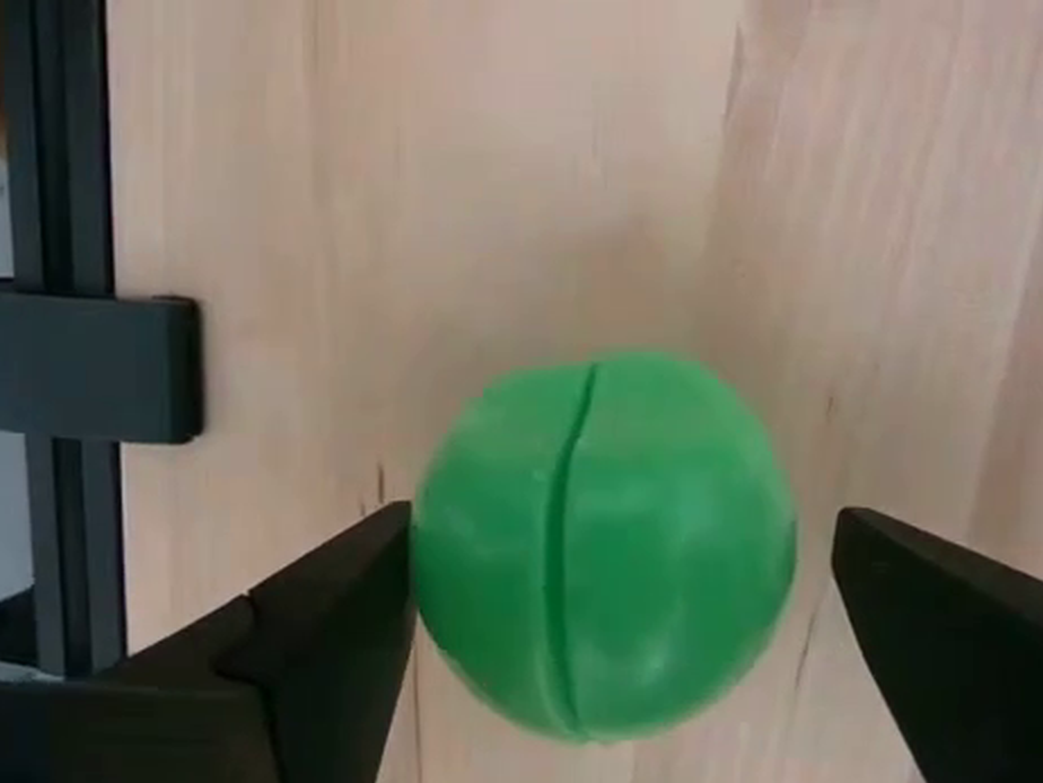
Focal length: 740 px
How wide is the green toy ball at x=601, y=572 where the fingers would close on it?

approximately 4.7 cm

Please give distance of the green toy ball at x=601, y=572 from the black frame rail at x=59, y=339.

approximately 10.4 cm

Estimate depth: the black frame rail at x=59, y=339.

approximately 12.4 cm

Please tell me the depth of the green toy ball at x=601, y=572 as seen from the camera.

approximately 8.0 cm

